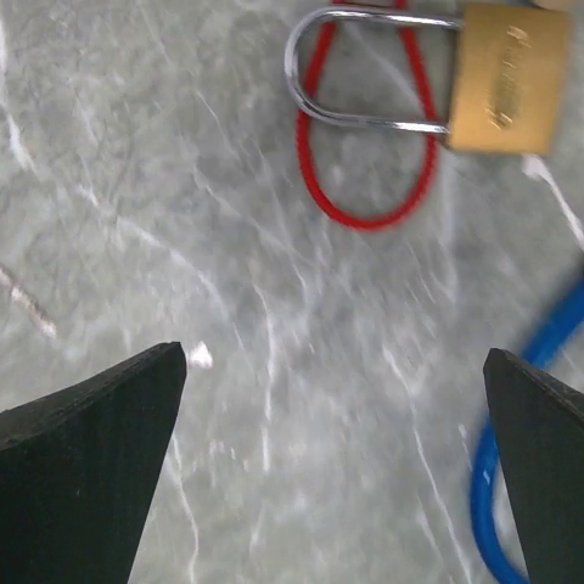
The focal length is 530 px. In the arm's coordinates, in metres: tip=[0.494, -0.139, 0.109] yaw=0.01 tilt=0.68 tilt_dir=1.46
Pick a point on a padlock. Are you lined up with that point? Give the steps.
Padlock: at (512, 39)
Spot straight below the gripper: (322, 289)
Error right in the picture ≈ 0.074 m
Error up in the picture ≈ 0.104 m
Picture right, in the arm's axes = (cos(yaw), sin(yaw)) = (cos(0.01), sin(0.01)) = (1.000, 0.010)
Picture up, in the arm's axes = (-sin(yaw), cos(yaw)) = (-0.010, 1.000)
Move = error right × picture right + error up × picture up = 0.074 × (1.000, 0.010) + 0.104 × (-0.010, 1.000) = (0.073, 0.105) m
Target = tip + move = (0.494, -0.139) + (0.073, 0.105) = (0.567, -0.034) m
Length of the move = √(0.073² + 0.105²) = 0.128 m
Lined up (within 0.02 m)? 0.128 ≥ 0.02, so no
